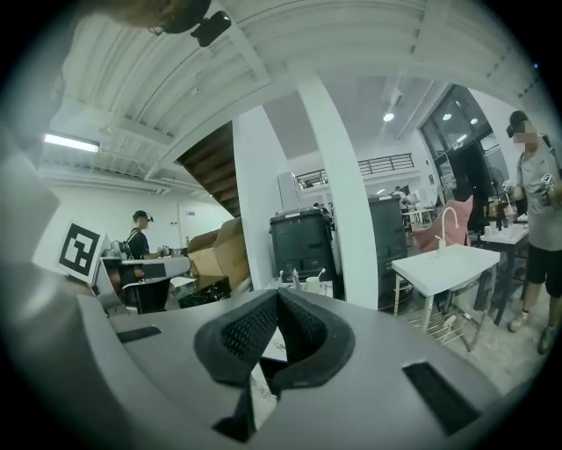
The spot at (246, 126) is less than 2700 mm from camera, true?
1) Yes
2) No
1
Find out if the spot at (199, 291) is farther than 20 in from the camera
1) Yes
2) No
1
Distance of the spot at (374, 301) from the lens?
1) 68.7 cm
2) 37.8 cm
1
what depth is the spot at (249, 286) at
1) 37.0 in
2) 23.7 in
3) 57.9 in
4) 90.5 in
3
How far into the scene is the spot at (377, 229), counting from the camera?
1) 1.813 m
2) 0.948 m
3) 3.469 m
2
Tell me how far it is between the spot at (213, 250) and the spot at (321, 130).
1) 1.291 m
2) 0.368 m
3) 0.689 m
1
